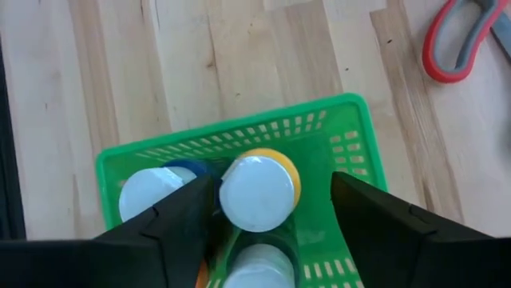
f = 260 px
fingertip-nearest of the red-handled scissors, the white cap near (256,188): the white cap
